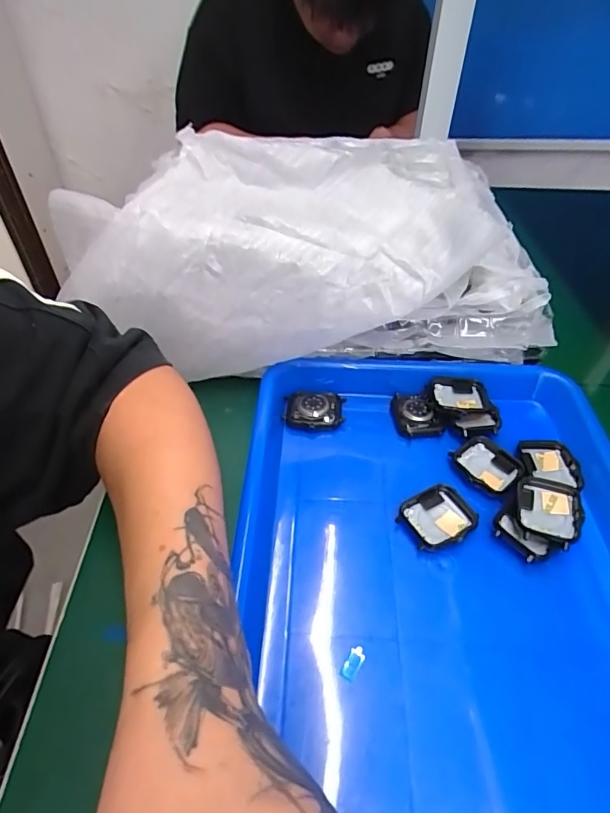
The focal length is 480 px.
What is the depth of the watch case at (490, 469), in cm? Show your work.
Opposite edges: (451, 452), (506, 491)
Physical size ≈ 4.8 cm
Size in pixels = √((506 - 451)² + (491 - 452)²) = 67 px
Depth = focal length · physical size / size in pixels = 480 · 4.8 / 67 = 34.4 cm
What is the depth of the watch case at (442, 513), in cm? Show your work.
Opposite edges: (417, 493), (459, 542)
Physical size ≈ 4.2 cm
Size in pixels = √((459 - 417)² + (542 - 493)²) = 65 px
Depth = focal length · physical size / size in pixels = 480 · 4.2 / 65 = 31.0 cm
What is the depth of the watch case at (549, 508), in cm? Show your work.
Opposite edges: (521, 479), (575, 542)
Physical size ≈ 5.3 cm
Size in pixels = √((575 - 521)² + (542 - 479)²) = 83 px
Depth = focal length · physical size / size in pixels = 480 · 5.3 / 83 = 30.7 cm
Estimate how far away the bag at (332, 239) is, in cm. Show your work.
Opposite edges: (60, 293), (534, 264)
Physical size ≈ 37.5 cm
Size in pixels = √((534 - 60)² + (293 - 264)²) = 475 px
Depth = focal length · physical size / size in pixels = 480 · 37.5 / 475 = 37.9 cm
